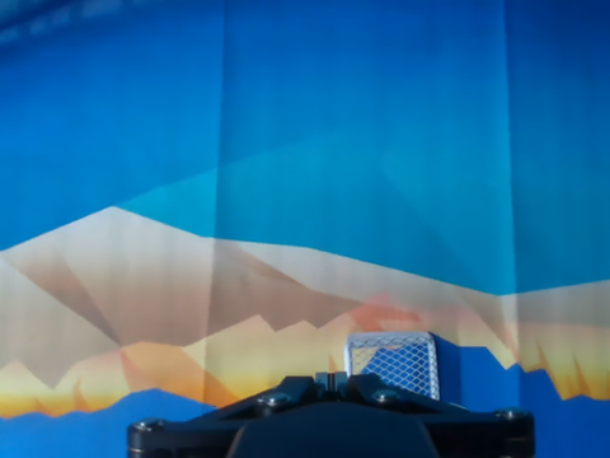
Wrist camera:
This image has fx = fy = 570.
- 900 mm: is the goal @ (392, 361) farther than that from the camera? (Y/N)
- N
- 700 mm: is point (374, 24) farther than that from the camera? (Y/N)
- N
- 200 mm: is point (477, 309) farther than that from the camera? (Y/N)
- Y
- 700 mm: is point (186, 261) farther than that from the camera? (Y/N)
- N
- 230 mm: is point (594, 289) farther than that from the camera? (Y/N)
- Y
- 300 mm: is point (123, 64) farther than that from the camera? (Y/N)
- Y
